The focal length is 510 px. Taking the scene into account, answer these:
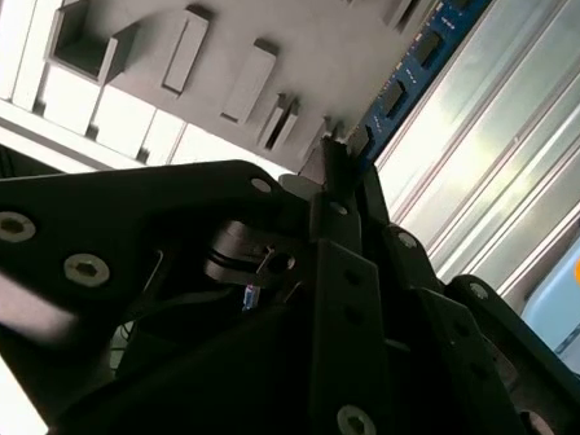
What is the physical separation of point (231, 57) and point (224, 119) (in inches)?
1.62

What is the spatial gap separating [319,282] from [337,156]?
7.1 cm

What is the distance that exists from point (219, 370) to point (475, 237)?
1.233 feet

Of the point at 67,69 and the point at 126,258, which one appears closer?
the point at 126,258

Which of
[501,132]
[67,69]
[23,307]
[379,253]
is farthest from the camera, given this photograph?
[501,132]

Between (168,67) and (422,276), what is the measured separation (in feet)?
0.89

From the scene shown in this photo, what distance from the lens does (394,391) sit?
8.5 cm

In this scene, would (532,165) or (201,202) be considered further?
(532,165)

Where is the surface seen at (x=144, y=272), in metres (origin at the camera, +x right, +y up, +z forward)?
(-0.023, -0.009, 0.080)

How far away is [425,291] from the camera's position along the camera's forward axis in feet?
0.34

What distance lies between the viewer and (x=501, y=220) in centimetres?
40.3

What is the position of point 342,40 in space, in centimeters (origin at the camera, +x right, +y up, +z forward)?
(3.4, 11.5, 33.1)

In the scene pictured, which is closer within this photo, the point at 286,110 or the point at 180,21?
the point at 180,21

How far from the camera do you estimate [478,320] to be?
11.4 cm

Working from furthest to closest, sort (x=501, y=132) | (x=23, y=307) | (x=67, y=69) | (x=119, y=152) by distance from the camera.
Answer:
(x=119, y=152) > (x=501, y=132) > (x=67, y=69) > (x=23, y=307)

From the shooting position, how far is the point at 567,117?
35.6 cm

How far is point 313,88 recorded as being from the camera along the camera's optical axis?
34.9 centimetres

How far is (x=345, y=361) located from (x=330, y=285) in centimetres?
1.7

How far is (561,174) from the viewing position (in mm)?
379

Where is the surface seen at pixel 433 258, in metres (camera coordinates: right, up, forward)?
(0.120, -0.034, 0.426)

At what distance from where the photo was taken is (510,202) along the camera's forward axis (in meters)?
0.39

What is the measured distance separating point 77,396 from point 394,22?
0.29 m

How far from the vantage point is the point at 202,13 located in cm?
32.6
